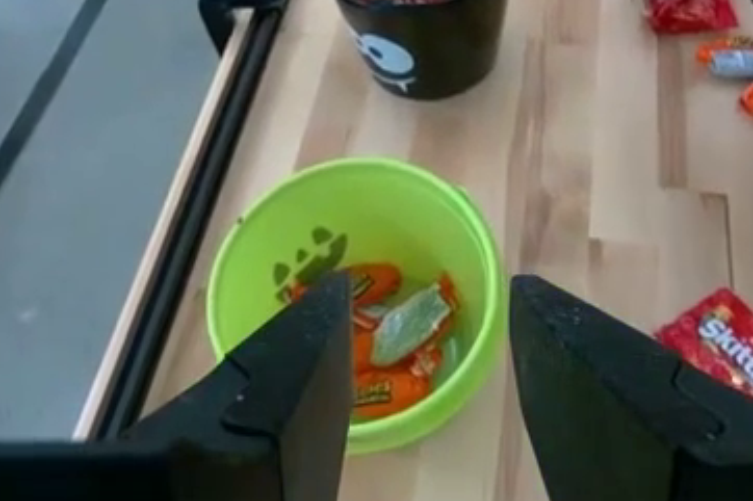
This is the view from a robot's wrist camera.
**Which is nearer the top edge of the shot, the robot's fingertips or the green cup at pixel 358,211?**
The green cup at pixel 358,211 is closer to the top edge than the robot's fingertips.

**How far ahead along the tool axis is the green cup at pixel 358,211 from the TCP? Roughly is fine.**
Roughly 28 centimetres ahead of the tips.

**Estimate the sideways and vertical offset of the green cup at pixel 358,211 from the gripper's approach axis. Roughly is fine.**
In the gripper's own frame, pointing the fingers straight at the green cup at pixel 358,211 calls for a shift of 2 centimetres to the left and 10 centimetres down.

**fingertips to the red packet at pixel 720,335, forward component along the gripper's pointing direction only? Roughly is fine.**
Around 24 centimetres to go.

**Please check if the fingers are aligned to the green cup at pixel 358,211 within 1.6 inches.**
nope

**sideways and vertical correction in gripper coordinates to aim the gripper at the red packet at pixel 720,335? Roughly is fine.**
The sideways and vertical offset from the gripper's axis to the red packet at pixel 720,335 is 19 centimetres to the right and 16 centimetres down.

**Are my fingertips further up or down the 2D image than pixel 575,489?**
In the 2D image, the fingertips appear further up.

